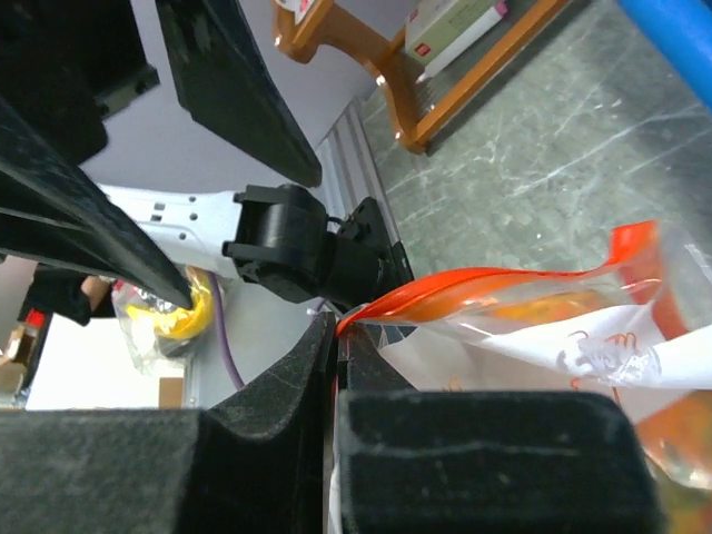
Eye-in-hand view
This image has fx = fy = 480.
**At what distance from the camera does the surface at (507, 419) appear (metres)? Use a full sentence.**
The scene depth at the surface at (507, 419) is 0.034 m.

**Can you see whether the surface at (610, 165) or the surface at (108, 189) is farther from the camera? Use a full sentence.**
Of the surface at (610, 165) and the surface at (108, 189), the one sitting further away is the surface at (108, 189).

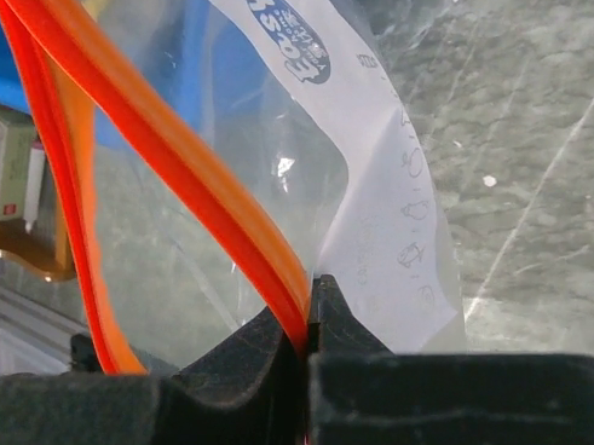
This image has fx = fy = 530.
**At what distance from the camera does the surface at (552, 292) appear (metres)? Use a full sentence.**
The scene depth at the surface at (552, 292) is 0.298 m.

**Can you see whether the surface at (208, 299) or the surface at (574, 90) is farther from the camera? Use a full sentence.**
Of the surface at (208, 299) and the surface at (574, 90), the one sitting further away is the surface at (208, 299).

